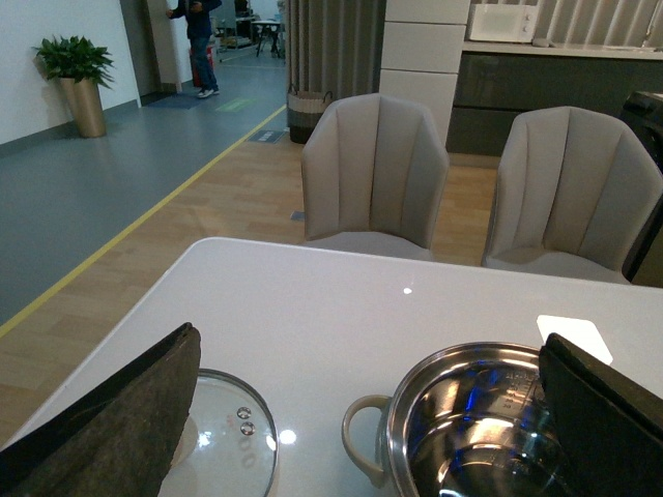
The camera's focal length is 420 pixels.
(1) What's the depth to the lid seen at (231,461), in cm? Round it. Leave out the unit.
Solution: 44
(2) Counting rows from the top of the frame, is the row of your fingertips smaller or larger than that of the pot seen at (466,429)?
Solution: smaller
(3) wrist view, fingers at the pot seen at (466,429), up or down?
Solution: down
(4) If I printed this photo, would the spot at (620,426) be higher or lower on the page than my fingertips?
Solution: lower
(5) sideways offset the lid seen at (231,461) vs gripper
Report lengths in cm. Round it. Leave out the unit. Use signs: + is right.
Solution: -12
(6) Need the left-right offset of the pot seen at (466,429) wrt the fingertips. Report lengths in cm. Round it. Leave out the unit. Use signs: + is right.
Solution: 13
